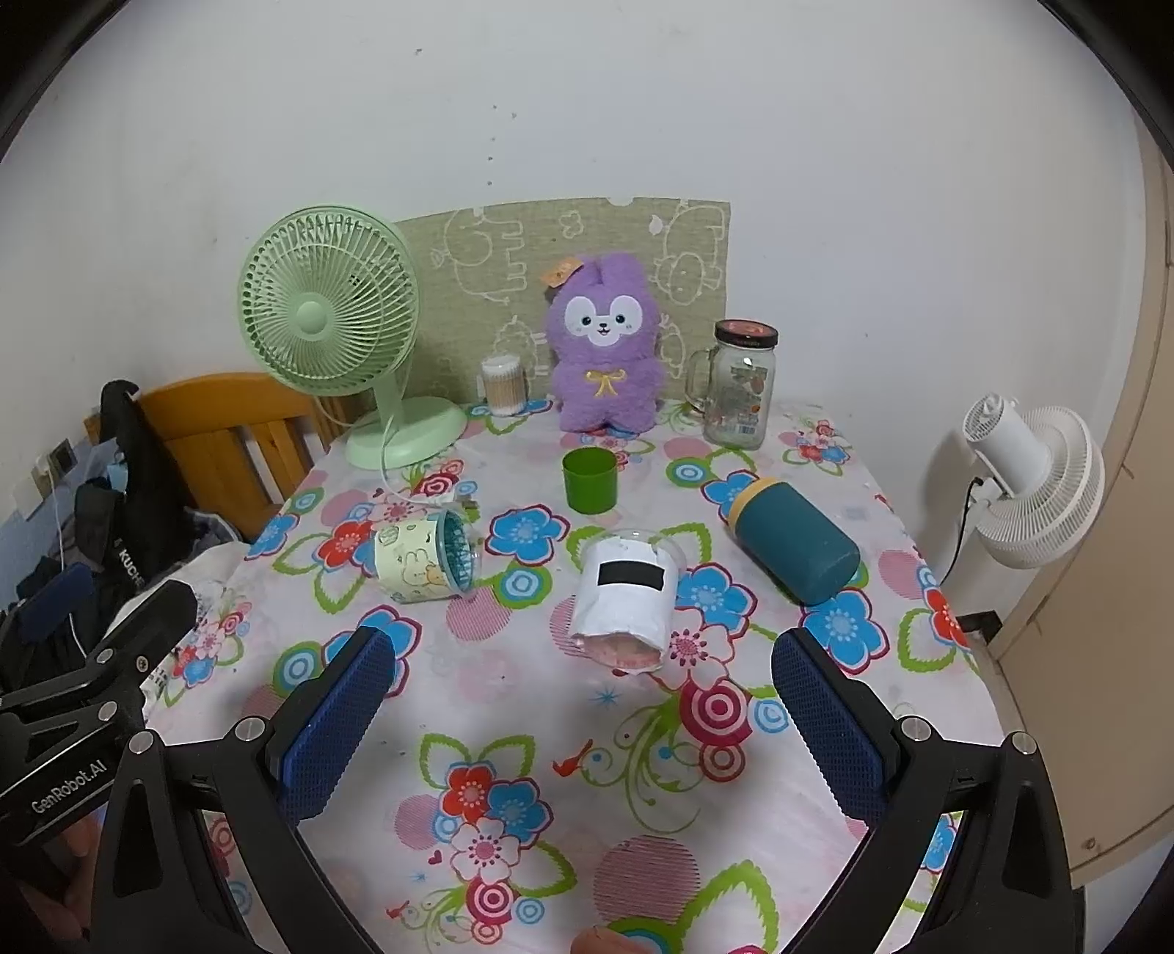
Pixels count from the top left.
1. Is the measured width of the green cup located at <588, 468> above 9.6 cm? Yes or no?
No
2. When the green cup located at <588, 468> is the comparison point, does the white-wrapped cup located at <621, 621> sit closer to the camera or farther from it?
Closer
3. In screen terms, is the white-wrapped cup located at <621, 621> up or down from the green cup located at <588, 468>?
Down
